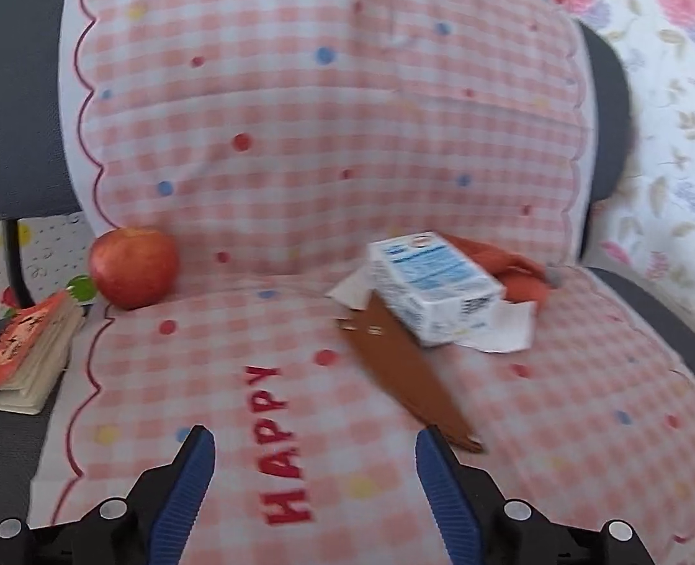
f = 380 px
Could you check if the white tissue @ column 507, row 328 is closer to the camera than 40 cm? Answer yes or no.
yes

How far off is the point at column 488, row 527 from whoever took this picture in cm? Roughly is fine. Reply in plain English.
About 6 cm from the camera.

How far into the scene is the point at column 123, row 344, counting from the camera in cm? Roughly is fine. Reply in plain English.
Roughly 25 cm.

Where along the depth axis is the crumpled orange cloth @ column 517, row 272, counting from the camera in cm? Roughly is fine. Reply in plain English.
35 cm.

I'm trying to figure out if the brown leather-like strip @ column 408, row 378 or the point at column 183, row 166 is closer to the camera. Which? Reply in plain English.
It looks like the brown leather-like strip @ column 408, row 378 is nearer.

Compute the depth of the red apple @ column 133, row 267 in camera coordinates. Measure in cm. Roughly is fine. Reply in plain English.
The depth is 27 cm.

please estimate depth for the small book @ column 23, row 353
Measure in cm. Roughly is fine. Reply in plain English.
Approximately 19 cm.

